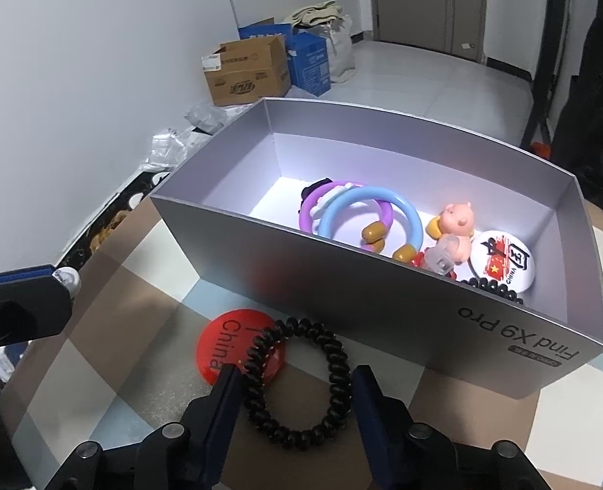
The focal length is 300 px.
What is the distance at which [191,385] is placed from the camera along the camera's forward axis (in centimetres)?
12.6

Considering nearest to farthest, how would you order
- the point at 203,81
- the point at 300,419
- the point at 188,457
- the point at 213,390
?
the point at 188,457 < the point at 213,390 < the point at 300,419 < the point at 203,81

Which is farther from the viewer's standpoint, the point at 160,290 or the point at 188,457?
the point at 160,290

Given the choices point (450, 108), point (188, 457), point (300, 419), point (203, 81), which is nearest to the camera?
point (188, 457)

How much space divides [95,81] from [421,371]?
1040mm

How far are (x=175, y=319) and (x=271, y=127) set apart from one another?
0.130 metres

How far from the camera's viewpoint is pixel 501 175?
134 millimetres

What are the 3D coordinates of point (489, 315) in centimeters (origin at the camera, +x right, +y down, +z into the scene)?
(5.5, 1.9, 7.5)

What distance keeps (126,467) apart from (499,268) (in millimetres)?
182

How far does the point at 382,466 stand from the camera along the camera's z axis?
0.196 ft

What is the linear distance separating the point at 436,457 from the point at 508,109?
170.3 centimetres

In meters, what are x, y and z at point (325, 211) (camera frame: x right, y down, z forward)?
(0.012, -0.017, 0.154)

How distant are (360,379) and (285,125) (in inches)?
5.95

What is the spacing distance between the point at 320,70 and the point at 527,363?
1392 mm

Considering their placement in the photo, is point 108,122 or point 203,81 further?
point 203,81

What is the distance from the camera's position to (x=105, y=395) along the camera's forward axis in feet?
0.406

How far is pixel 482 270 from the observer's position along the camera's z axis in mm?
143

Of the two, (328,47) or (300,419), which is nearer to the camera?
(300,419)

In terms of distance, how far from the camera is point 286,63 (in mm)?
991

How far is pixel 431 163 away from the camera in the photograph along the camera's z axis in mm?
153

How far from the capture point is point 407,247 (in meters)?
0.147

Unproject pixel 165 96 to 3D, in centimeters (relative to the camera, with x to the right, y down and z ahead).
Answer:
(-47.0, -54.8, 91.4)

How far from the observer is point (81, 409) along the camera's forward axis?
4.65 inches
